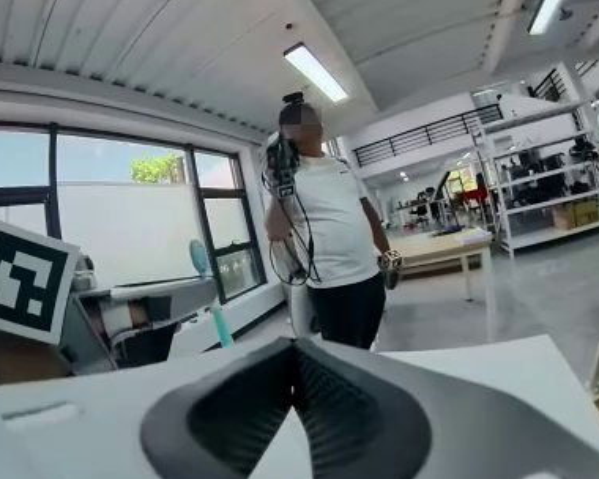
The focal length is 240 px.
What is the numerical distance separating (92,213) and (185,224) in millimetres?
1096

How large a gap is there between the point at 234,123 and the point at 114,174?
184.9cm

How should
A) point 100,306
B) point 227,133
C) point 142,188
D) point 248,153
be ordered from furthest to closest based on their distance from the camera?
1. point 248,153
2. point 227,133
3. point 142,188
4. point 100,306

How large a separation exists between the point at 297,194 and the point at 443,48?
319.3 centimetres

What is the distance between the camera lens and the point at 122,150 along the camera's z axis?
2.123 m

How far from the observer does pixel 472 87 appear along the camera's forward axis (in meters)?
2.868

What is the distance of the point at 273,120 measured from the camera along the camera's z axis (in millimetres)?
3499

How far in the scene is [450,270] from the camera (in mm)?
3113

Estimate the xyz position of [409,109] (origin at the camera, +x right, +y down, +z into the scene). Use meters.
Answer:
(1.856, -2.160, 3.451)

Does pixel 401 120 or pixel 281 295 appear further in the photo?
pixel 401 120

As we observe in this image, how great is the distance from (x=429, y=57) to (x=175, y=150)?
359.5cm

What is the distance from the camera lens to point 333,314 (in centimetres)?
97.8

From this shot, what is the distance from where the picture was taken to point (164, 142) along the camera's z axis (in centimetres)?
258.1

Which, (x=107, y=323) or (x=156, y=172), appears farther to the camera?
(x=156, y=172)

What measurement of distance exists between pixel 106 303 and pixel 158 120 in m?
2.883

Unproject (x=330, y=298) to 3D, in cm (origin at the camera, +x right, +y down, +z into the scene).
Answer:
(12.6, 24.3, 96.2)

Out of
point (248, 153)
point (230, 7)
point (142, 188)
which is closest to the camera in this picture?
point (230, 7)

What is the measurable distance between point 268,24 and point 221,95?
44.50 inches

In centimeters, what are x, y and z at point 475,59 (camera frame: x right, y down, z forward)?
(261.8, -260.1, 245.9)

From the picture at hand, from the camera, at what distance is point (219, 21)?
4.632 ft

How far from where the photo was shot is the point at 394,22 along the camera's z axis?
5.749ft

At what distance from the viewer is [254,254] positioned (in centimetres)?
373.8
